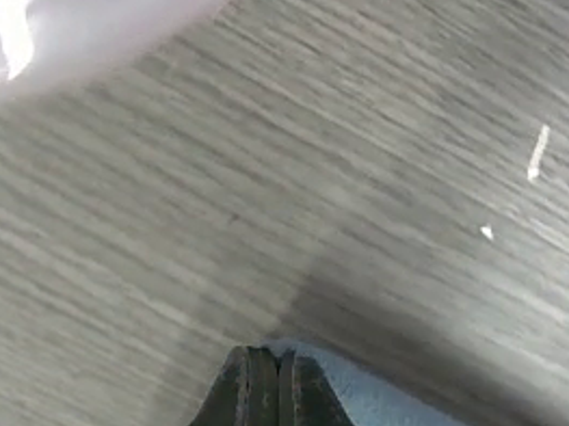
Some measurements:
Tell me the distance between the camera and point x=262, y=381. I need it in inches. Format: JSON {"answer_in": 4.9}
Checking: how far is point x=552, y=293 from my camera right now, in inches? Format: JSON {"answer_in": 6.6}
Is point x=490, y=20 less than 10 inches out from the lens? Format: JSON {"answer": true}
Checking: how far is point x=425, y=407 from my camera right now, in inches? Format: JSON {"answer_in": 7.1}
How far are point x=490, y=20 and point x=355, y=70 from each other, in inches? Format: JSON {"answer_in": 1.0}
How distant is point x=552, y=293 from point x=262, y=381, in inches? Format: JSON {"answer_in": 2.9}
